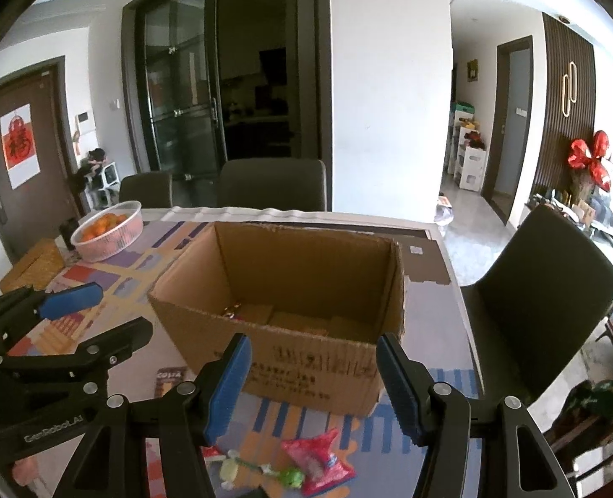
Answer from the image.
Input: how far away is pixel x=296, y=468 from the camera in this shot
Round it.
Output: That's 0.20 meters.
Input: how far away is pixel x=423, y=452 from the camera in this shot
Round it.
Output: That's 0.20 meters.
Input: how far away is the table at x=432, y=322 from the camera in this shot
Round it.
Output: That's 0.36 meters.
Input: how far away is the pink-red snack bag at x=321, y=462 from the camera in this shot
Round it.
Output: That's 0.18 meters.
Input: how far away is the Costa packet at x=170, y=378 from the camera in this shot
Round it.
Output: That's 0.28 meters.
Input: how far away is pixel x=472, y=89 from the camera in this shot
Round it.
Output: That's 2.76 meters.
